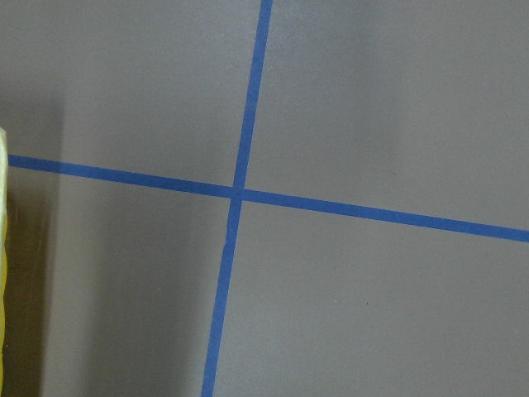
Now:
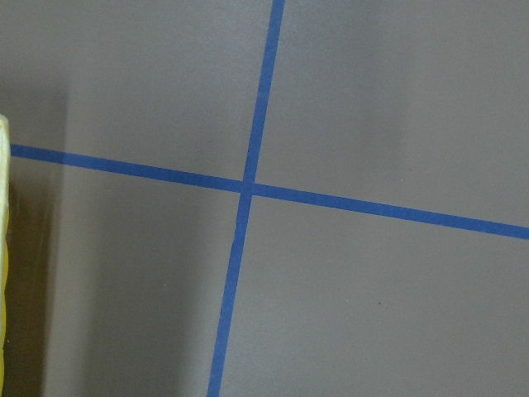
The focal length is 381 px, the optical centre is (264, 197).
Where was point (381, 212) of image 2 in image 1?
[367, 216]
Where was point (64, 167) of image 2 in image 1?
[60, 176]
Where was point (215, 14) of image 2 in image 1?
[204, 28]
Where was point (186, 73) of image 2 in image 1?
[177, 84]
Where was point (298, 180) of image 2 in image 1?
[286, 186]
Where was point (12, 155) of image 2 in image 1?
[10, 165]
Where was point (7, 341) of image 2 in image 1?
[6, 345]
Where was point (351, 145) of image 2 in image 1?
[337, 150]
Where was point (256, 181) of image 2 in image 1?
[246, 187]
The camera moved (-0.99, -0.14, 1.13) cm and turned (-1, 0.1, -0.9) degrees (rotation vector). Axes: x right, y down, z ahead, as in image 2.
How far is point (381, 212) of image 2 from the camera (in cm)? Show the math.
In image 1: (367, 216)
Lens distortion: small
Without the rotation = (367, 216) rotated by (1, -0.1, 0.9) degrees = (366, 211)
Parallax in x = 366 - 381 = -15 px
Pixels from centre = 366 - 264 = 102 px
Depth = (focal length × move right - pixels from centre × move ahead) / parallax = (381 × (-0.99) - 102 × 1.13) / (-15) = (-377.19 - 115.26) / (-15) = -492.45 / (-15) = 32.8 cm
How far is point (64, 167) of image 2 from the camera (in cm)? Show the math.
In image 1: (60, 176)
Lens distortion: small
Without the rotation = (60, 176) rotated by (1, -0.1, 0.9) degrees = (59, 166)
Parallax in x = 59 - 64 = -5 px, too small to triangulate
Depth by eye ≈ 31.5 cm
